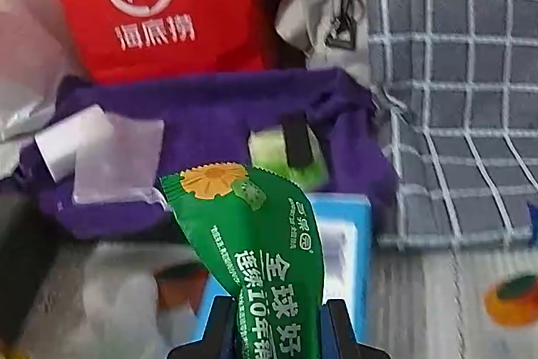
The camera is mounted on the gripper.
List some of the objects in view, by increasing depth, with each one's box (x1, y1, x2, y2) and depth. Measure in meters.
- clear plastic bag: [73, 106, 164, 205]; 0.402 m
- purple cloth: [14, 69, 397, 238]; 0.455 m

